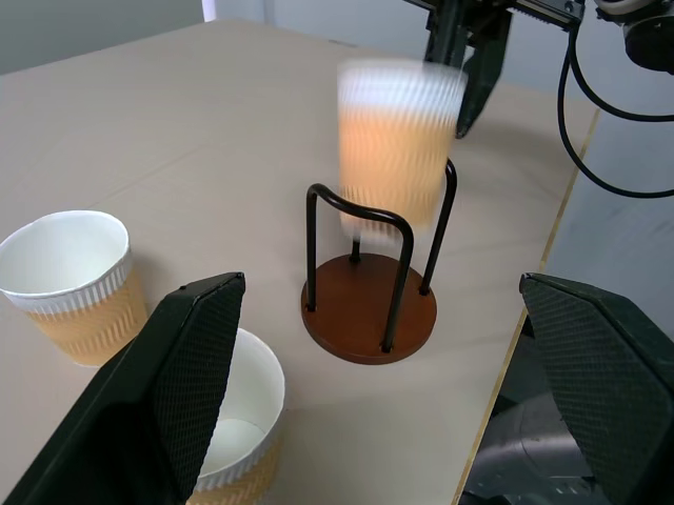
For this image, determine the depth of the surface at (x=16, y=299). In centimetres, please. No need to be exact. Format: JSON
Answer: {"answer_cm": 21}
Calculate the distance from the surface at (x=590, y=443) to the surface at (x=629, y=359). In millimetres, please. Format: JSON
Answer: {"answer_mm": 21}
